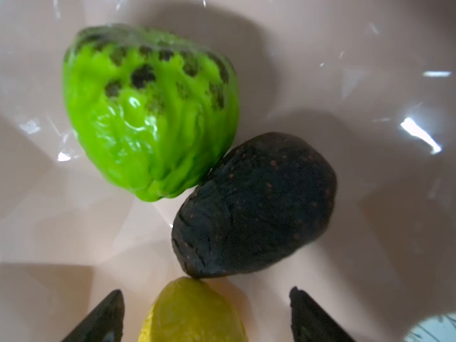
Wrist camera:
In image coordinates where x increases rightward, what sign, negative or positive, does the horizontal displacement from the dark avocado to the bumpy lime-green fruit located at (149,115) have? negative
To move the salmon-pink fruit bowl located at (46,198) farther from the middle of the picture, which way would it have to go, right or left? left
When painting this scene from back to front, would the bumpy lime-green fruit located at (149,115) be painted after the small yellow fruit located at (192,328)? yes
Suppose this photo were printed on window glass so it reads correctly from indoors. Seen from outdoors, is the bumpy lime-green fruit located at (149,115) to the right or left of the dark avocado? right
